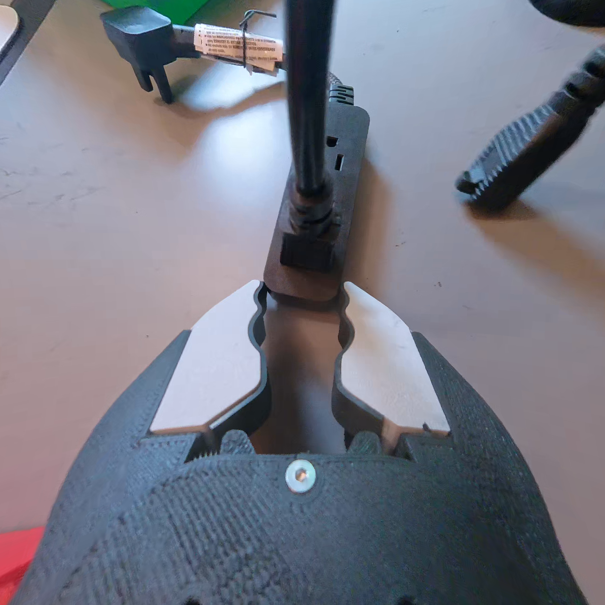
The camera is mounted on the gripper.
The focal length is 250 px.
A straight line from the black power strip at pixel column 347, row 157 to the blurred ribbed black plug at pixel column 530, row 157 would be 86 mm long.
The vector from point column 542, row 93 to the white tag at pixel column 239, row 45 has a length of 201 mm.
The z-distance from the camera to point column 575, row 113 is 105 mm.
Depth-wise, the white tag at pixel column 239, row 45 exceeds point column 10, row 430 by 23 mm.
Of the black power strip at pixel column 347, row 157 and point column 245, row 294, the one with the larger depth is the black power strip at pixel column 347, row 157.
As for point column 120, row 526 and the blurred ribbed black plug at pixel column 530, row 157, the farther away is the blurred ribbed black plug at pixel column 530, row 157.
